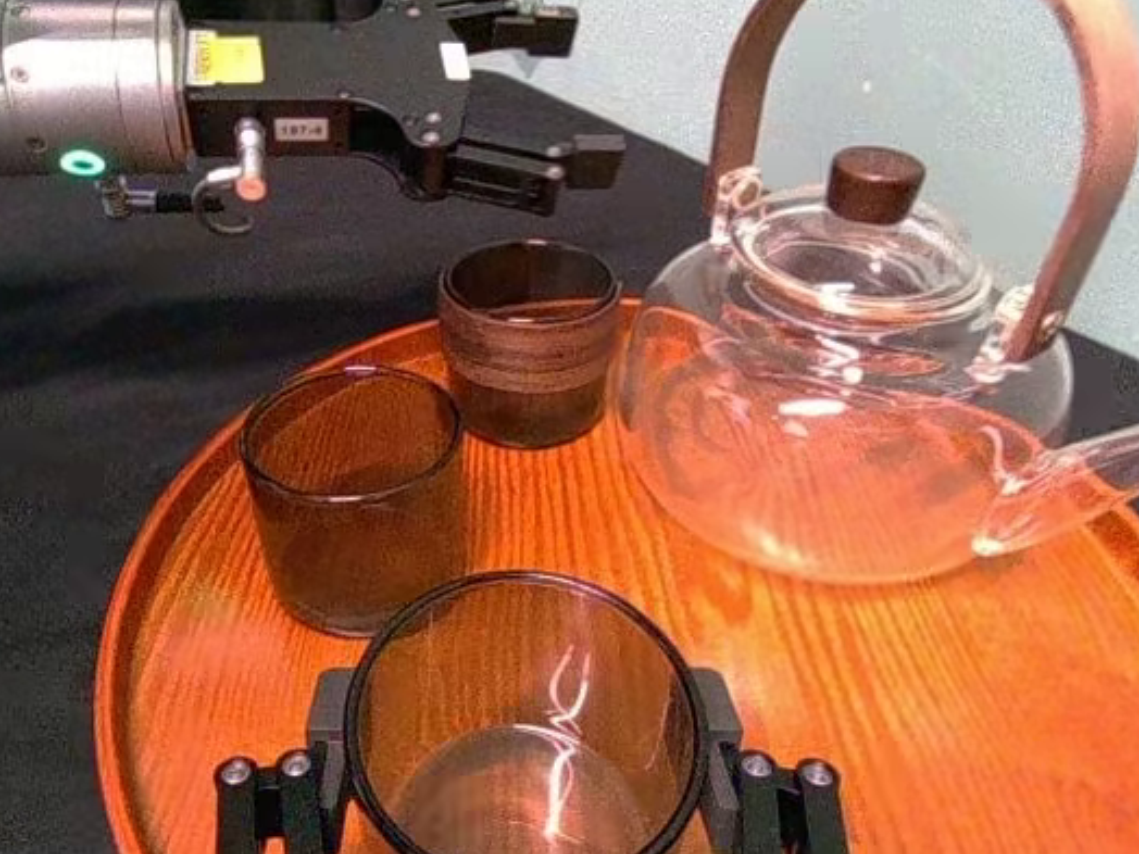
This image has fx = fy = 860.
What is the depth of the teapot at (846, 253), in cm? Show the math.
Physical size ≈ 13.2 cm
Edge pixels: (659, 274), (1108, 224)
Size in the image = √((1108 − 659)² + (274 − 224)²) = 452 px
Depth = focal length × physical size / size in the image = 860 × 13.2 / 452 = 25.1 cm
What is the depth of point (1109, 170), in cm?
20.1
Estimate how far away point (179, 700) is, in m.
0.249
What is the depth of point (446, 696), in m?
0.194
